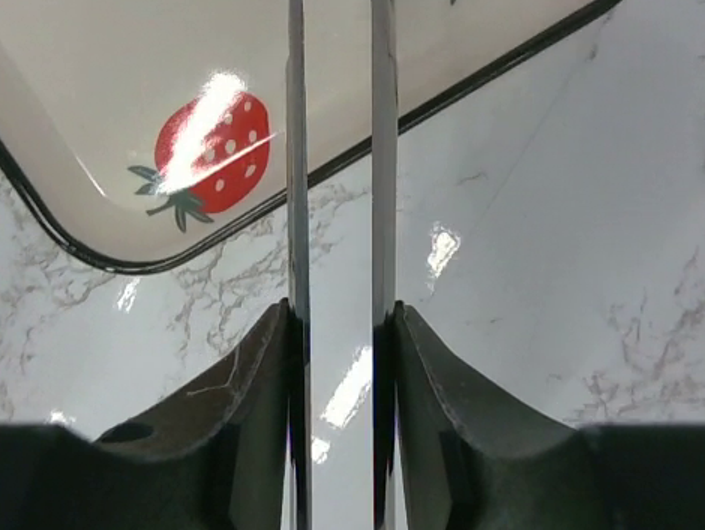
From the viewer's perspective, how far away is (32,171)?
0.232 m

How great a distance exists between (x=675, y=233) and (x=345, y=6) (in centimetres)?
16.0

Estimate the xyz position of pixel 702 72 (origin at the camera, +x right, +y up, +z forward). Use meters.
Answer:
(0.134, 0.074, 0.220)

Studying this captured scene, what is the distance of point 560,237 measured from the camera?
241mm

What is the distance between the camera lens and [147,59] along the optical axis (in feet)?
0.742

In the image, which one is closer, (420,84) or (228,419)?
(228,419)

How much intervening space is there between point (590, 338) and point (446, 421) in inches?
7.68

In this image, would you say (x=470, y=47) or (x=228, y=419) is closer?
(x=228, y=419)

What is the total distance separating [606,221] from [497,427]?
187 mm

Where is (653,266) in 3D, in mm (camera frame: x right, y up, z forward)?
(124, 0, 242)

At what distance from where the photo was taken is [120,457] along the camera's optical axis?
43mm

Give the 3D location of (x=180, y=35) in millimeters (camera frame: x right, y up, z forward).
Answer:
(-67, 89, 223)

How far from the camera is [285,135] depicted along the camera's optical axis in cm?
23.0

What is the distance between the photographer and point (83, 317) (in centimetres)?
26.2

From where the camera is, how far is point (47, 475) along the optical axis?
0.118ft

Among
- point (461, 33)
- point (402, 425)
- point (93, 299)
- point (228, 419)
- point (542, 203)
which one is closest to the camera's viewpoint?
point (228, 419)

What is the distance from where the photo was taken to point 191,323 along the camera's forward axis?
0.852 ft

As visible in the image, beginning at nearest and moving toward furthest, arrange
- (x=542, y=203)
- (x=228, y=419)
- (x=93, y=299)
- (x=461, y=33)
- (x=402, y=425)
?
(x=228, y=419)
(x=402, y=425)
(x=461, y=33)
(x=542, y=203)
(x=93, y=299)

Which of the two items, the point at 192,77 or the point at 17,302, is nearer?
the point at 192,77

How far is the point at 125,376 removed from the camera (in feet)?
0.881

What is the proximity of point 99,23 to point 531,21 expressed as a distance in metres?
0.166

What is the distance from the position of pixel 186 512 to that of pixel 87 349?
0.776 feet

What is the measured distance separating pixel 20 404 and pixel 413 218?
0.202 m
